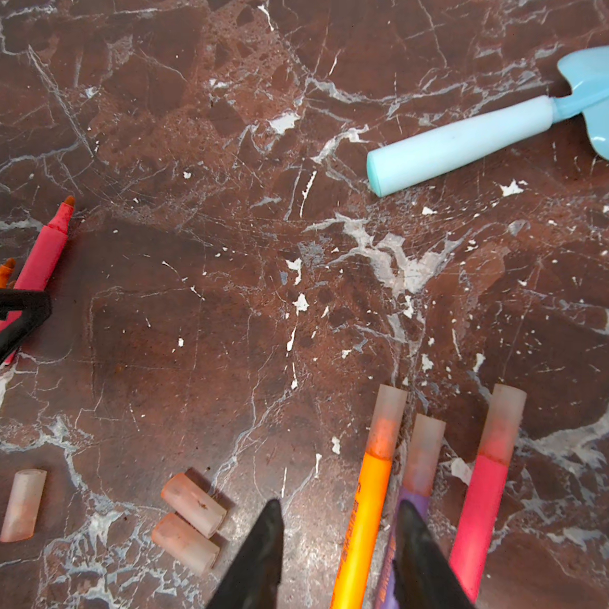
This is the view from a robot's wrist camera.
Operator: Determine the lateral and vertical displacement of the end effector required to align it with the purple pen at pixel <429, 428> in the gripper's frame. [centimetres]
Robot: Right: 5.1 centimetres, down: 4.5 centimetres
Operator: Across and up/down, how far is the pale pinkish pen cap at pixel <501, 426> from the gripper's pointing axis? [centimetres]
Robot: Right: 8.6 centimetres, down: 3.8 centimetres
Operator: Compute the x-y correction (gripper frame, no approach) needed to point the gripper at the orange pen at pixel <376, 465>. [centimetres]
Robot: Right: 2.4 centimetres, down: 5.8 centimetres
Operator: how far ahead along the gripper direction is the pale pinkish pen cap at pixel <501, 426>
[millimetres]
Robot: About 71 millimetres
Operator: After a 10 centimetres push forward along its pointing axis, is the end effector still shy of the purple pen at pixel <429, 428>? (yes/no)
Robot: No
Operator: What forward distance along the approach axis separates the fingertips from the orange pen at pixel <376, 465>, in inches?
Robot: About 2.6 inches
